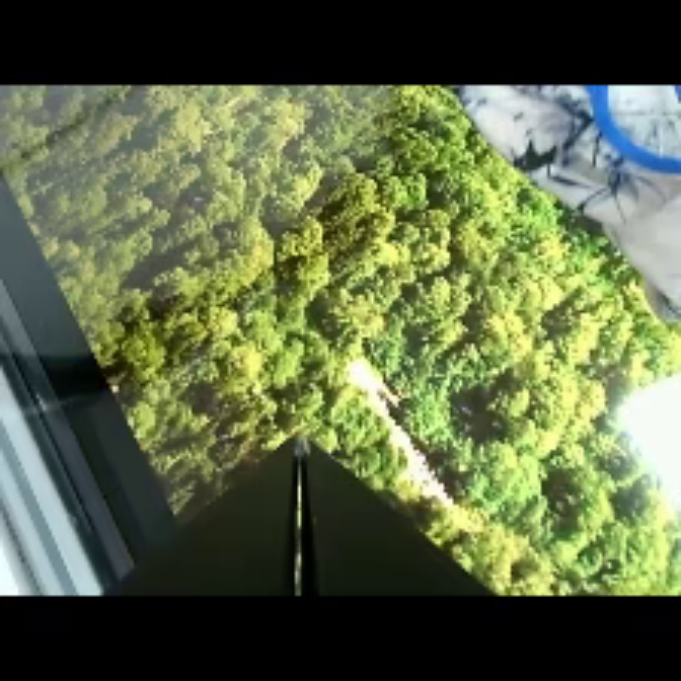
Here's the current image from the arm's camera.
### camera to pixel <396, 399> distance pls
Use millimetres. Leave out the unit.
432

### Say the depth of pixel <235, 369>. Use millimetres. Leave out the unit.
459

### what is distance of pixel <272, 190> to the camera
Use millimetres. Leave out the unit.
488

